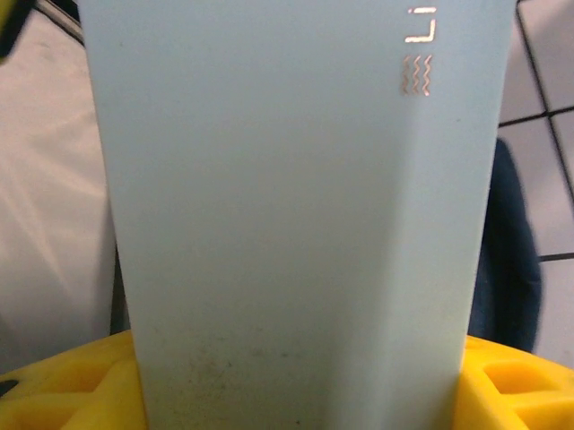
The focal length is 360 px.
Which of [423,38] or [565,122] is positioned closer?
[423,38]

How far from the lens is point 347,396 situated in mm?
64

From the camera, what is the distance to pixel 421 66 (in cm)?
5.3

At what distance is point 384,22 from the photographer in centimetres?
5.1

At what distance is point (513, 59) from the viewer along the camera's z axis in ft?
0.873

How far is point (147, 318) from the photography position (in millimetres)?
62

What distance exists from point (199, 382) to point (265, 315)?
18 millimetres

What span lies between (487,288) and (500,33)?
22.3 cm

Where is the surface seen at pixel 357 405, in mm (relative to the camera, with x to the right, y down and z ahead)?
(13, 34, 64)

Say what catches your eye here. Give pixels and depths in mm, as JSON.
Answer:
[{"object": "pencil case", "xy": [296, 206], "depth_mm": 57}]

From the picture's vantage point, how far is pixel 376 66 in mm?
52

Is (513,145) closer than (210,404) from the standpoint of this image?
No

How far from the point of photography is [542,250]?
0.762 ft

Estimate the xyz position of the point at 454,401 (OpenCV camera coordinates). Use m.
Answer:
(0.029, 0.032, 0.061)

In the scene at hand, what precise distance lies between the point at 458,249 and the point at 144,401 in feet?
0.199

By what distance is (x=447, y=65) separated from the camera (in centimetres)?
5.3

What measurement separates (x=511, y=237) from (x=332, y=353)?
0.220 meters
